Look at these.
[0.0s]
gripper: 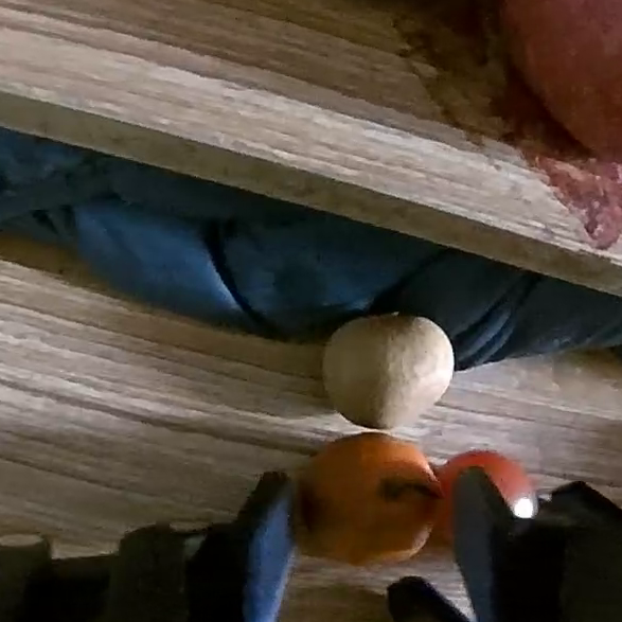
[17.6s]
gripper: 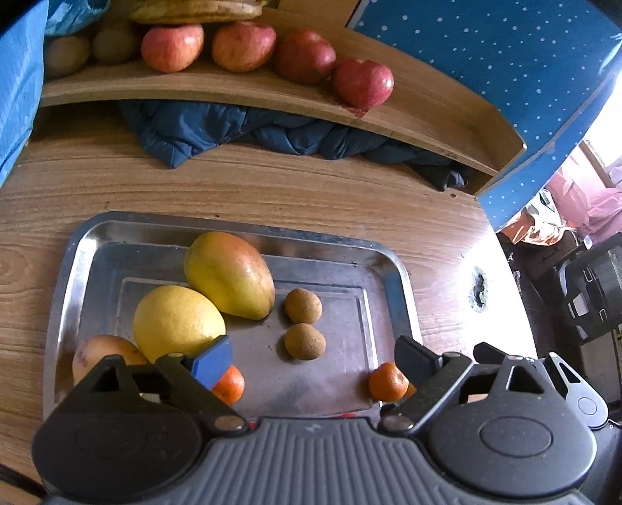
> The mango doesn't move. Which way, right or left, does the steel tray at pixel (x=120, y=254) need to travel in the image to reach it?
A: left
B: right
B: right
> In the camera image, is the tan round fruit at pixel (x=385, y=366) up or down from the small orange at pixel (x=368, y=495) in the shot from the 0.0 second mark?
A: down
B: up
B: up
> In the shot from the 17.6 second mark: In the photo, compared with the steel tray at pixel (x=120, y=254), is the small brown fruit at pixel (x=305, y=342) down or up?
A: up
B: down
B: down
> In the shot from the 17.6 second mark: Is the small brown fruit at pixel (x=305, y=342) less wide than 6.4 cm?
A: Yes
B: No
A: Yes
